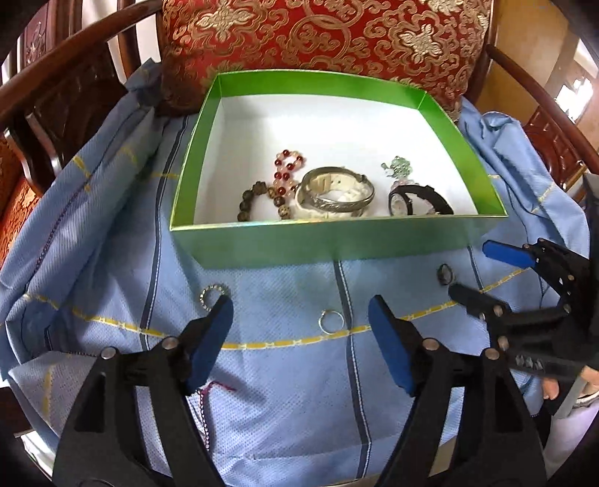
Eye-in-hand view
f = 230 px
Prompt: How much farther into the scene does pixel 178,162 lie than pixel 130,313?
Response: 7.9 centimeters

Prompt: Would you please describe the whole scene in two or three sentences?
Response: An open box with a green rim and a white interior sits on a blue cloth draped over a wooden chair, in front of a red and gold patterned cushion. Bracelets and watch-like items are inside the box, while some ring-shaped pieces and a thin braided cord lie on the cloth. Black gripper parts with blue pads reach in from the bottom and the right, and part of a person's hand is visible at the right edge.

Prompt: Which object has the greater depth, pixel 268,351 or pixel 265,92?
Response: pixel 265,92

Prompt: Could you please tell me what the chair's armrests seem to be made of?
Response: They seem to be made of dark, polished wood.

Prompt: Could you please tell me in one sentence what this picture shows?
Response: Black gripper jaws with blue pads are positioned over a cloth-covered chair that holds an open box of jewelry, with a few more small pieces lying on the cloth.

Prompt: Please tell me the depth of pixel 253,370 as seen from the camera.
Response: 14.8 centimeters

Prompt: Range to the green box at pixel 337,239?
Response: 15.3 centimeters

